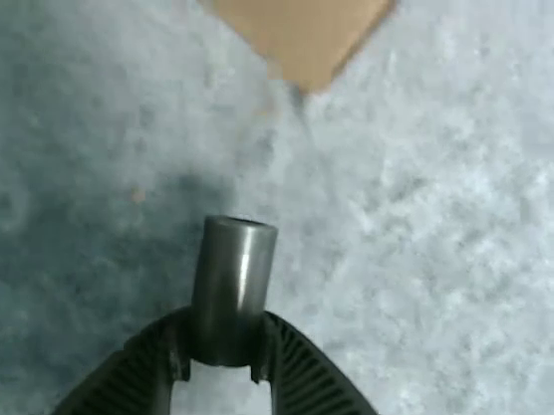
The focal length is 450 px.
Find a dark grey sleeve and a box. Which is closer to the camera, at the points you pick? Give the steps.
Dark grey sleeve: pixel (232, 289), depth: about 11.1 cm
Box: pixel (300, 41), depth: about 13.4 cm
Depths: 11.1 < 13.4
Closer: dark grey sleeve
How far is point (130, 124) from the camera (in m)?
0.141
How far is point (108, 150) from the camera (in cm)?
13.8
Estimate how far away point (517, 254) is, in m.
0.174
